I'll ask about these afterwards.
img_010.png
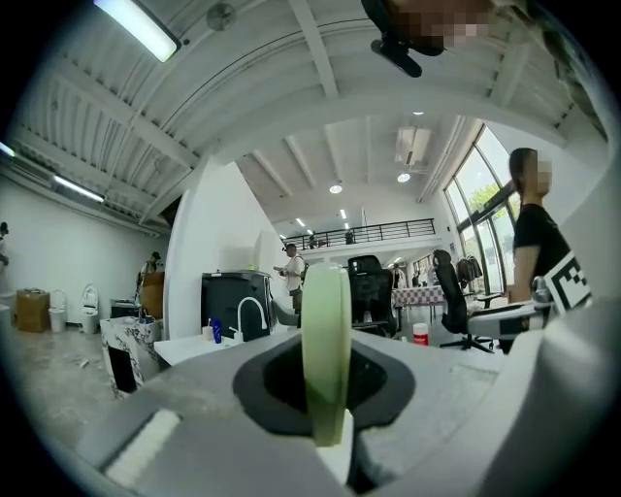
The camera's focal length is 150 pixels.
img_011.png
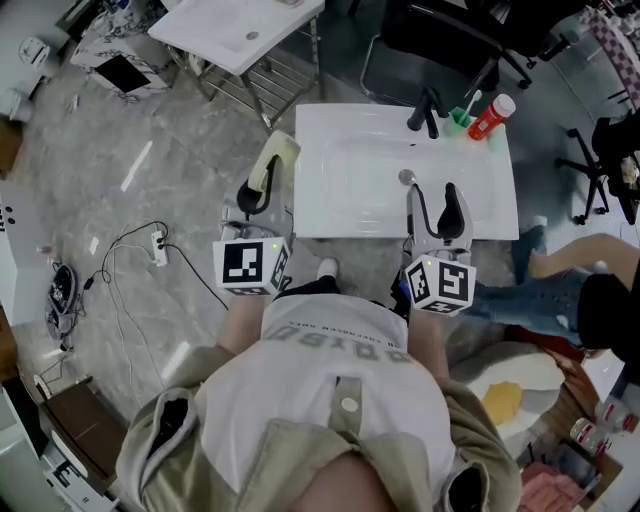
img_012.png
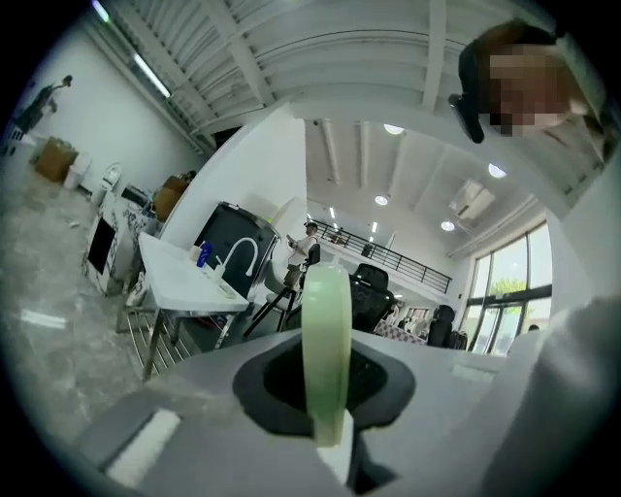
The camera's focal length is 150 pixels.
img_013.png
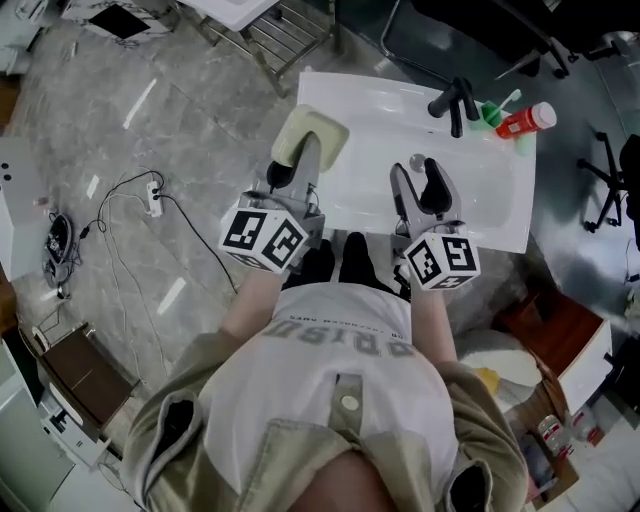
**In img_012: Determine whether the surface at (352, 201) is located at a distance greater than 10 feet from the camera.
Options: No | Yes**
Yes

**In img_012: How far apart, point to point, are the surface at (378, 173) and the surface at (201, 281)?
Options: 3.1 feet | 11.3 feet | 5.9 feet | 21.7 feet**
21.7 feet

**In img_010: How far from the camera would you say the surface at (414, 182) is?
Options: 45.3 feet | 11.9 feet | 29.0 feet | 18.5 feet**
18.5 feet

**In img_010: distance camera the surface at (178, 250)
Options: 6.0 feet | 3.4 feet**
3.4 feet

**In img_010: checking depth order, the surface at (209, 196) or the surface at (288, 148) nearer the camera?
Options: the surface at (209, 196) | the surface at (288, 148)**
the surface at (209, 196)

